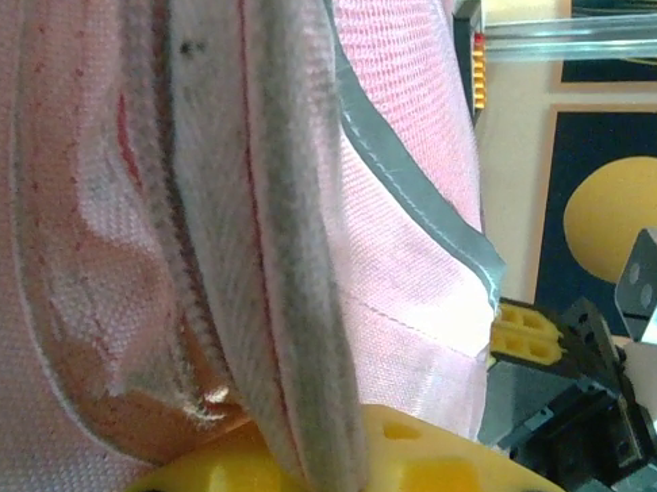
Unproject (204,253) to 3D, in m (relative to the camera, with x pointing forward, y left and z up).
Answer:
(0.063, 0.015, -0.001)

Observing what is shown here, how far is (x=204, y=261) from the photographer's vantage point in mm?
63

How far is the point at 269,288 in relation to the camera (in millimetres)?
62

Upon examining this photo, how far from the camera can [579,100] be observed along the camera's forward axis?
0.77 m

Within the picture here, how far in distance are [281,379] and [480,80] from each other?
680 mm

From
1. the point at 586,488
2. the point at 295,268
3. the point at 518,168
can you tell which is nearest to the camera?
the point at 295,268

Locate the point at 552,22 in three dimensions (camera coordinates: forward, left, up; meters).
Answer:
(0.760, -0.320, 0.320)

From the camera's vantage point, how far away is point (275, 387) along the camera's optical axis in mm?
65

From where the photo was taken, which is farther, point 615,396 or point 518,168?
point 518,168

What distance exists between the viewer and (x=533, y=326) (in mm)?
270

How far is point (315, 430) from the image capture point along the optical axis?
6.5cm

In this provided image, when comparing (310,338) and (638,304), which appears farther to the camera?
(638,304)

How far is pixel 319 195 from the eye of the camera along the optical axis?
6.2 centimetres

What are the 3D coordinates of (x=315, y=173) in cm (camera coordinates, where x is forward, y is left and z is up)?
(6.1, 0.1, 0.8)

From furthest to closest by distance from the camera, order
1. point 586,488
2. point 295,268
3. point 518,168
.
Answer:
point 518,168 → point 586,488 → point 295,268

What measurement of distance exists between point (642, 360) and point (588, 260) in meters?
0.54

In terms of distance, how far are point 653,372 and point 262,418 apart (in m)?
0.24

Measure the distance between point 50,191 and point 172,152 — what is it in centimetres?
2.0

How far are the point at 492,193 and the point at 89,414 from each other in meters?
0.78

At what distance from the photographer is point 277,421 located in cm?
6.6

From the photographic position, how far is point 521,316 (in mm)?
269

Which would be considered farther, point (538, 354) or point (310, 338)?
point (538, 354)

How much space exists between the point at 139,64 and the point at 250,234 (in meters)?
0.02
